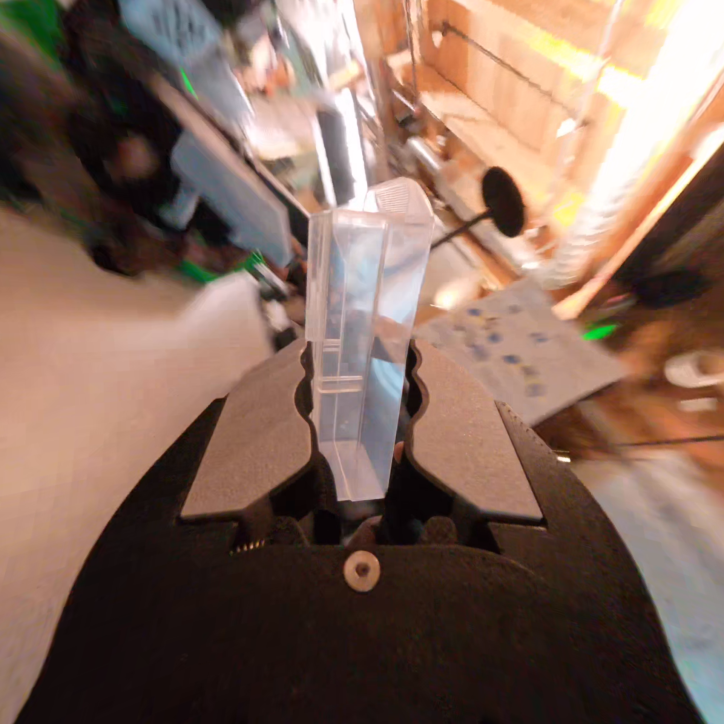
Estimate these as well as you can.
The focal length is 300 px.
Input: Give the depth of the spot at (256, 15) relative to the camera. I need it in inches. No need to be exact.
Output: That's 54 in.
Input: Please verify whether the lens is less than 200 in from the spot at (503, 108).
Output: yes
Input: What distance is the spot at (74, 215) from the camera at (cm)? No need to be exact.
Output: Looks like 29 cm.
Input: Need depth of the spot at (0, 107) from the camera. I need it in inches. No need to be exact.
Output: It's about 8 in away.
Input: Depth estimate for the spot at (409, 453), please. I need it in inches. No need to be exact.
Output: 3 in, roughly.
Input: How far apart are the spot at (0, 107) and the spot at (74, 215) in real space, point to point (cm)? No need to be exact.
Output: Just about 11 cm.
